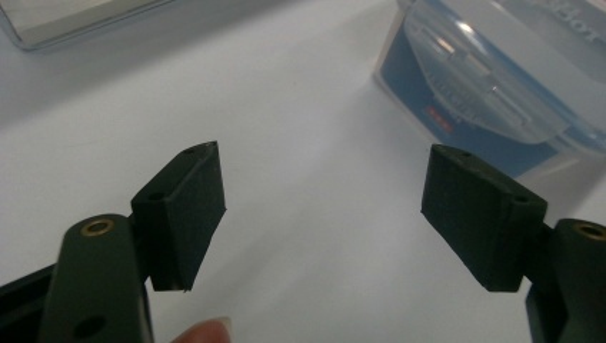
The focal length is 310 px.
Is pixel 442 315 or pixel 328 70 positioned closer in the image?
pixel 442 315

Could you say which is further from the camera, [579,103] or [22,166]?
[579,103]

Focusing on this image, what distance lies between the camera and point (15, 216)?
141 millimetres

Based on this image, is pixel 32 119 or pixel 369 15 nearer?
pixel 32 119

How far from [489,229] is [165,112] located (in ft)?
0.548

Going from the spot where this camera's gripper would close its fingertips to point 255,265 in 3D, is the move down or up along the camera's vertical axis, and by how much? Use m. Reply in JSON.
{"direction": "down", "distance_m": 0.048}

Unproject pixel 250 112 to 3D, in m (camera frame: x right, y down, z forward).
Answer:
(-0.031, -0.035, 0.184)

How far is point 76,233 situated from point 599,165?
0.279 meters

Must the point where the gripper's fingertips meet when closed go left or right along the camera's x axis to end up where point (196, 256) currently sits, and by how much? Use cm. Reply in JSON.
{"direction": "left", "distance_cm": 3.4}

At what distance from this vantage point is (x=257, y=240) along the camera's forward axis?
150 millimetres

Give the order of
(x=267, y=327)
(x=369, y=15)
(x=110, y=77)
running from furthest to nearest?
(x=369, y=15) → (x=110, y=77) → (x=267, y=327)

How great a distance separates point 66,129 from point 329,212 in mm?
147

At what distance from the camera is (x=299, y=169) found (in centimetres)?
17.1

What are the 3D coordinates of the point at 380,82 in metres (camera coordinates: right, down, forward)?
(0.052, -0.060, 0.208)

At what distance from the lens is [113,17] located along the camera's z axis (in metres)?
0.200

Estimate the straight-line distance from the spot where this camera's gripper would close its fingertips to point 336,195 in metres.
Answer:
0.063

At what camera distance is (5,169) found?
0.493 ft

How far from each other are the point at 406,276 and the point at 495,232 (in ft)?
0.274

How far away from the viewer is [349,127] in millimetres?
188

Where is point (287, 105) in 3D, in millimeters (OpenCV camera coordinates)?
(-9, -41, 190)

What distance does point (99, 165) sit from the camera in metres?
0.158

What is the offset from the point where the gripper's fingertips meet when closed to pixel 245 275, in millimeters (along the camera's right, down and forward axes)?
(-31, 52, 35)

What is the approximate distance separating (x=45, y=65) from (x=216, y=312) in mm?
175

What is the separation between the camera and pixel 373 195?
6.67 inches

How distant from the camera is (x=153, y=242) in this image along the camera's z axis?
74 mm

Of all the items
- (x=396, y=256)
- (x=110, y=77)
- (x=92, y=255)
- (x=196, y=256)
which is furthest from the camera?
(x=110, y=77)

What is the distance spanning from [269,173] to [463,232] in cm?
10.3
